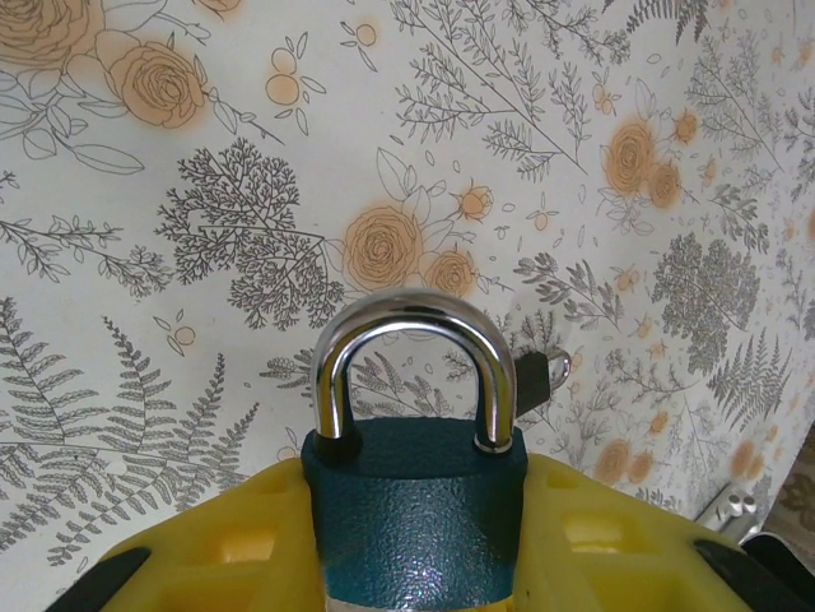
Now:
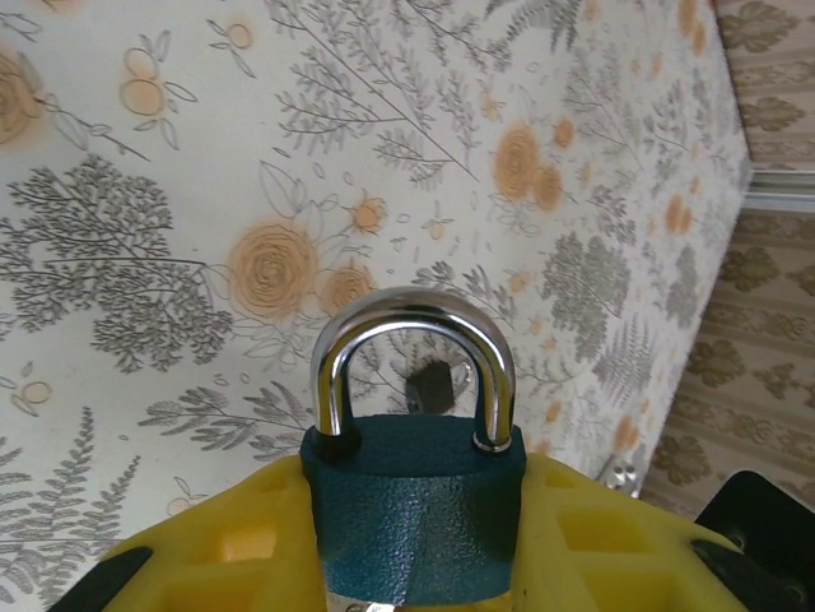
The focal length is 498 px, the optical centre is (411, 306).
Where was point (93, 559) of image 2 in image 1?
[217, 487]
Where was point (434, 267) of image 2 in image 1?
[537, 258]
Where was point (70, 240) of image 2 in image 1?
[219, 209]
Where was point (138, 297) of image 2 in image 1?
[267, 263]
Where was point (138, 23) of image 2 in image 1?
[283, 26]
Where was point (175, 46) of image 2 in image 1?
[311, 45]
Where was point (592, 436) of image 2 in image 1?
[704, 457]
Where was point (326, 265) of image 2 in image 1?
[431, 248]
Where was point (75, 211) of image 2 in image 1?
[224, 185]
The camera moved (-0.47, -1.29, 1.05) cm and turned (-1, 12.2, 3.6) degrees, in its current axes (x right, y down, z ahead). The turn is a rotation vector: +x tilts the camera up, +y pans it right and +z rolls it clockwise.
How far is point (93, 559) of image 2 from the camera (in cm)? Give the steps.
Same point in image 1: (217, 487)
Lens distortion: small
Corrected for the turn = (217, 487) rotated by (1, -12.2, -3.6) degrees = (97, 514)
Parallax in y = 514 − 559 = -45 px
Pixels from centre = 514 − 306 = 208 px
Depth = (focal length × move down − pixels from centre × move ahead) ÷ parallax = (498 × (-1.29) − 208 × 1.05) ÷ (-45) = (-642.42 − 218.4) ÷ (-45) = -860.82 ÷ (-45) = 19.1 cm
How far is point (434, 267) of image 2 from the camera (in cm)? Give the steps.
Same point in image 1: (537, 258)
Lens distortion: small
Corrected for the turn = (537, 258) rotated by (1, -12.2, -3.6) degrees = (425, 246)
Parallax in y = 246 − 267 = -21 px
Pixels from centre = 246 − 306 = -60 px
Depth = (focal length × move down − pixels from centre × move ahead) ÷ parallax = (498 × (-1.29) − (-60) × 1.05) ÷ (-21) = (-642.42 − (-63)) ÷ (-21) = -579.42 ÷ (-21) = 27.6 cm
